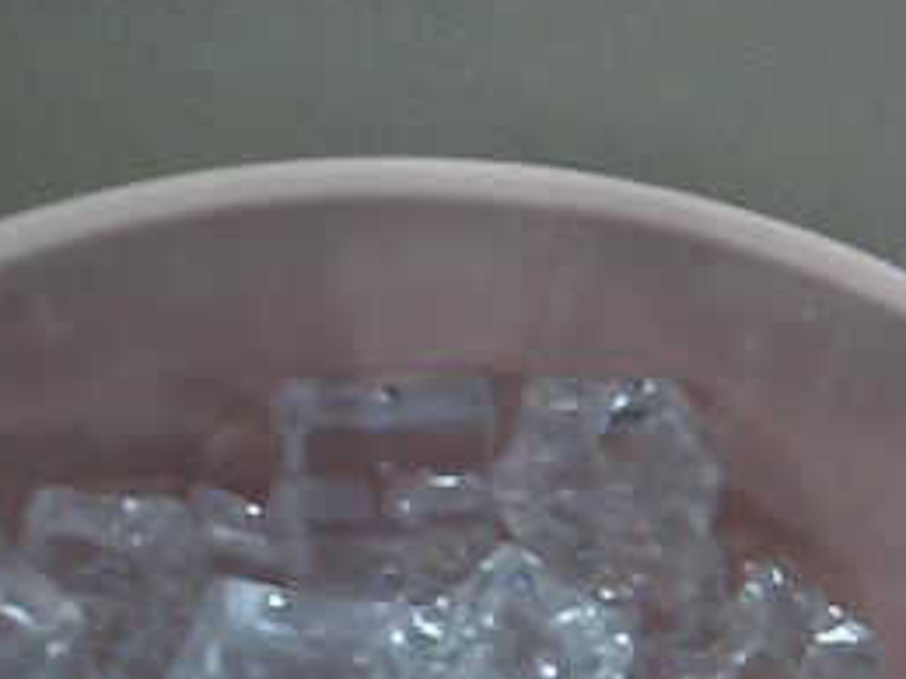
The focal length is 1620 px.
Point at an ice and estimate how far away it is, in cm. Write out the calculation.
Pixel: (606, 477)
Edges: (498, 497), (718, 497)
Size in the image = 718 − 498 = 220 px
Actual size ≈ 2.4 cm
Distance from the camera = focal length × actual size ÷ size in the image = 1620 × 2.4 ÷ 220 = 17.7 cm
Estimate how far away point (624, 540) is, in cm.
17.6
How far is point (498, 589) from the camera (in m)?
0.177
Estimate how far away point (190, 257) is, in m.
0.140
